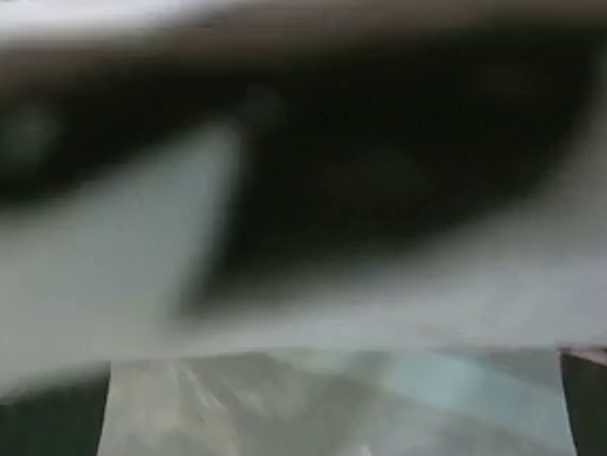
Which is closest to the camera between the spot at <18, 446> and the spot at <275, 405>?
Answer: the spot at <18, 446>
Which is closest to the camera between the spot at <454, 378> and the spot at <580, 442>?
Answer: the spot at <580, 442>
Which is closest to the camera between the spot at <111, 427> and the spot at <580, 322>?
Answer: the spot at <580, 322>
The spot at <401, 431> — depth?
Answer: 18.6 centimetres
